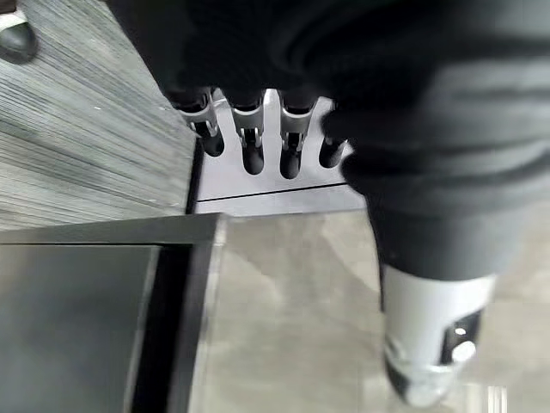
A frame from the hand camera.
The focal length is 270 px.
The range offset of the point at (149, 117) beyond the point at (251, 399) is 0.605 m.
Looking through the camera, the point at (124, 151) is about 0.692 m away.
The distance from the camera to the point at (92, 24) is 0.635 m.
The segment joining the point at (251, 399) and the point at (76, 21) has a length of 0.851 m.
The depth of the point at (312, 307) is 0.137 m.
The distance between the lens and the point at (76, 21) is 0.610 m.
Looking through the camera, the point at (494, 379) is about 0.109 m away.
